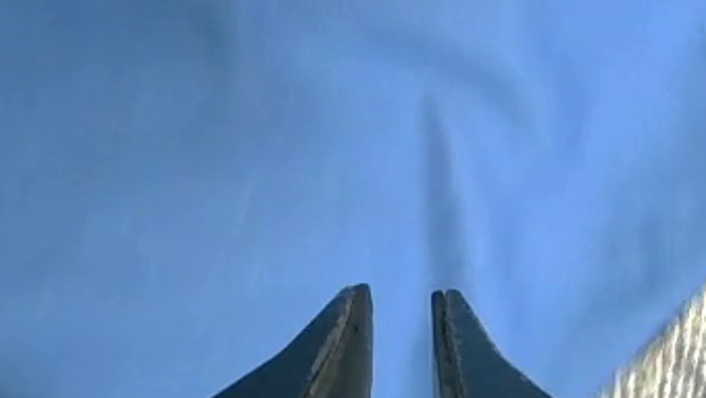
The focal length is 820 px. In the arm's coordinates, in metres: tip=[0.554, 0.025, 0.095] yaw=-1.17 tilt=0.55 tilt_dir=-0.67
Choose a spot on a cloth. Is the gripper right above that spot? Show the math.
Cloth: pixel (188, 13)
Going straight down, the gripper lands at: (279, 128)
Gap right in the picture ≈ -0.016 m
Gap up in the picture ≈ 0.033 m
Picture right, in the arm's axes = (cos(yaw), sin(yaw)) = (cos(-1.17), sin(-1.17)) = (0.390, -0.921)
Picture up, in the arm's axes = (-sin(yaw), cos(yaw)) = (0.921, 0.390)
Move = gap right × picture right + gap up × picture up = -0.016 × (0.390, -0.921) + 0.033 × (0.921, 0.390) = (0.024, 0.028) m
Target = tip + move = (0.554, 0.025) + (0.024, 0.028) = (0.578, 0.053) m
Distance to move = √(0.024² + 0.028²) = 0.037 m
Lined up (within 0.02 m)? 0.037 ≥ 0.02, so no
